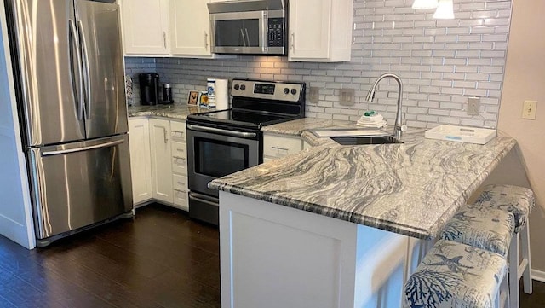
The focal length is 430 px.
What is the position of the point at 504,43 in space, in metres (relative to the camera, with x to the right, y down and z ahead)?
(1.43, -0.68, 2.66)

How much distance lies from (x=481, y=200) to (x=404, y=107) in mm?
947

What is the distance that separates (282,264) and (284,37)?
2057 millimetres

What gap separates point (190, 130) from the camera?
3564 mm

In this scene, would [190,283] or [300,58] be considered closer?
[190,283]

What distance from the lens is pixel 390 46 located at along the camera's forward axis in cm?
307

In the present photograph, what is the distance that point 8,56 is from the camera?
2826 millimetres

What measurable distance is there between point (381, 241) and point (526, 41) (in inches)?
70.1

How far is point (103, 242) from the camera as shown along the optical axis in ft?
10.8

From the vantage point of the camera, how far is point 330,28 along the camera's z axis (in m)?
3.00

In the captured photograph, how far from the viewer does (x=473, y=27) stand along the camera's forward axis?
274 centimetres

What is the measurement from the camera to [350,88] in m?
3.31

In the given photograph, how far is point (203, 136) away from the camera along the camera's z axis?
3.48 meters

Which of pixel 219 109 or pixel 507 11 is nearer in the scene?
pixel 507 11

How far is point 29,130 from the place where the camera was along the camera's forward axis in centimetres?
295

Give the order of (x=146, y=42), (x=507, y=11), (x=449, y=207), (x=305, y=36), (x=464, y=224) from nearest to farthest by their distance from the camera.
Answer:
(x=449, y=207) → (x=464, y=224) → (x=507, y=11) → (x=305, y=36) → (x=146, y=42)

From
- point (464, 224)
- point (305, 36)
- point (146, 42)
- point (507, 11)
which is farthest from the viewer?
point (146, 42)

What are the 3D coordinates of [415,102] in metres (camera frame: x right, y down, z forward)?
(1.01, -0.36, 3.05)

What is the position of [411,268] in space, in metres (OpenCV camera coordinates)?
(0.67, 0.55, 2.06)

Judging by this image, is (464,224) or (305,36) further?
(305,36)

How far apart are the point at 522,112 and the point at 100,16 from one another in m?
2.99

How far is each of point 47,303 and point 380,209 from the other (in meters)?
2.08

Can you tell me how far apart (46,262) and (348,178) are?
7.53 feet
